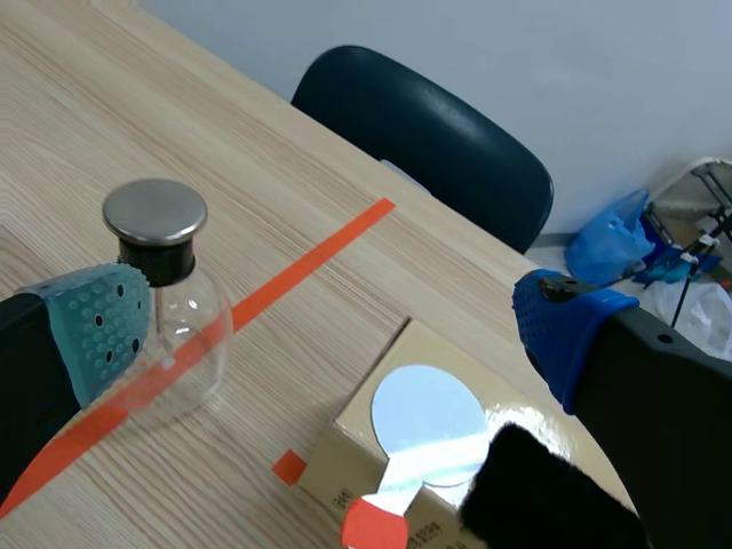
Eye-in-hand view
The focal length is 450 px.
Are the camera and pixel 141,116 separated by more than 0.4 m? yep
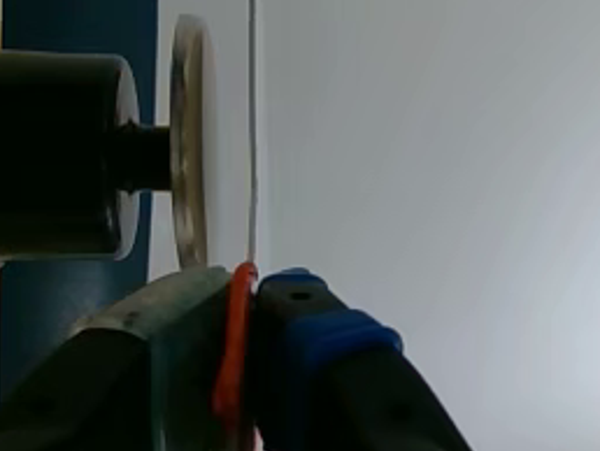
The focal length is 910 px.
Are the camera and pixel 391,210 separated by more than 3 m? nope
